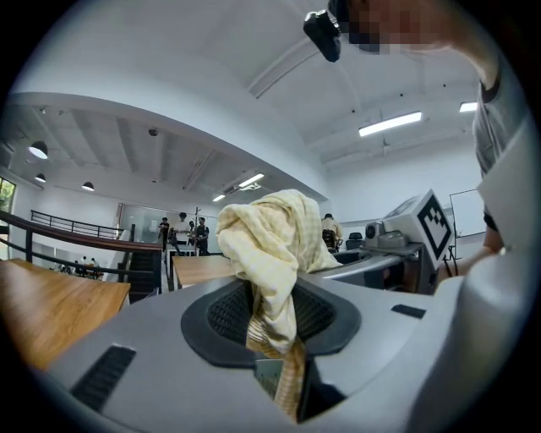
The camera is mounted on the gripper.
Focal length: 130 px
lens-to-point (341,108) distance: 1.7m
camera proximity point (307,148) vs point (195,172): point (307,148)
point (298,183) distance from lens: 2.2m
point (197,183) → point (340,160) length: 5.0m
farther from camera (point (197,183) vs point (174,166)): point (197,183)
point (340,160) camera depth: 2.8m
